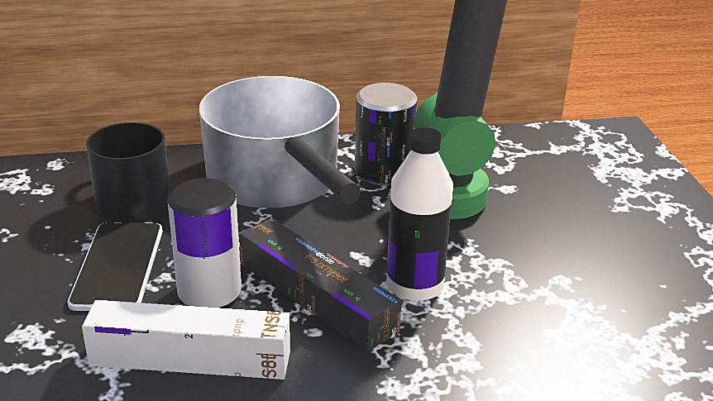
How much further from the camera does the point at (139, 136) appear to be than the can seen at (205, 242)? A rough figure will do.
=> About 9 inches.
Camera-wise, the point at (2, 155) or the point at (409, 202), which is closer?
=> The point at (409, 202).
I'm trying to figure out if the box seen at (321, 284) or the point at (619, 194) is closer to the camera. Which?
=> The box seen at (321, 284).
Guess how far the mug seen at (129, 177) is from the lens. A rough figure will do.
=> About 40 inches.
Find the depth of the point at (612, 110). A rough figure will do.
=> About 107 inches.
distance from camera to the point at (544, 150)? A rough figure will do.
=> About 48 inches.
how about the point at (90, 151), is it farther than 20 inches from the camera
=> Yes.
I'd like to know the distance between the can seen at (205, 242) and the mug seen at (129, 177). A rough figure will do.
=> About 8 inches.
